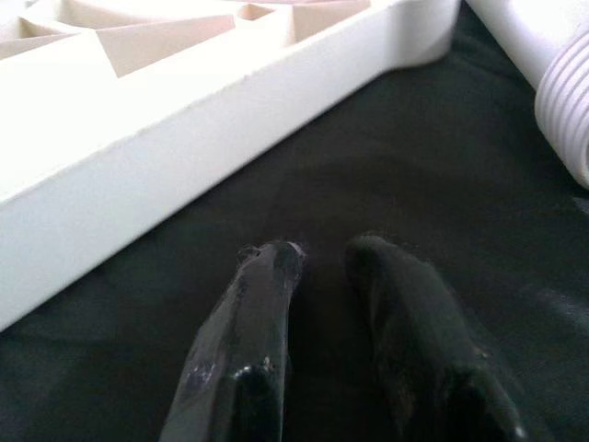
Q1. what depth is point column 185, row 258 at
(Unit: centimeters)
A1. 11.5

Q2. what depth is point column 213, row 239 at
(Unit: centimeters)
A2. 11.9

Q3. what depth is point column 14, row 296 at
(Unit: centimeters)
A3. 10.0

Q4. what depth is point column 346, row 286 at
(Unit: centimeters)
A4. 9.6

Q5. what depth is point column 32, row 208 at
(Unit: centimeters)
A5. 8.7

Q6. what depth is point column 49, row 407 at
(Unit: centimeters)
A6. 9.0

